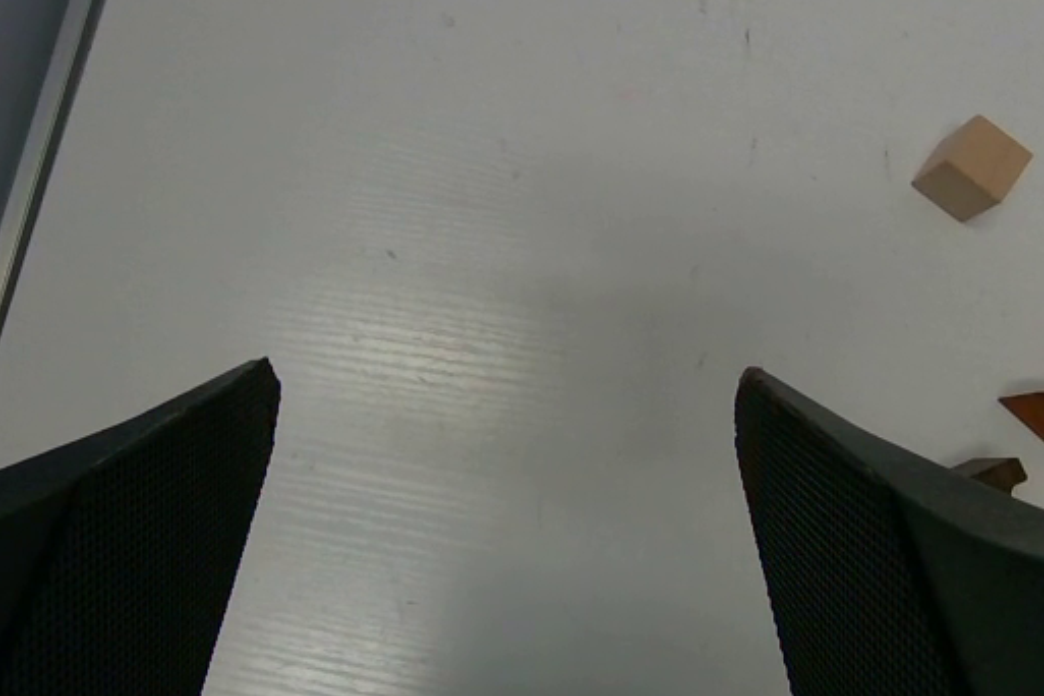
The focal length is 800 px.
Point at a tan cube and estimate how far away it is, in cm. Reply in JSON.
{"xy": [975, 165], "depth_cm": 34.3}
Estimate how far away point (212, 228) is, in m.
0.344
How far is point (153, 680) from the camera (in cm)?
10.4
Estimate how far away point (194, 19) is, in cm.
36.6
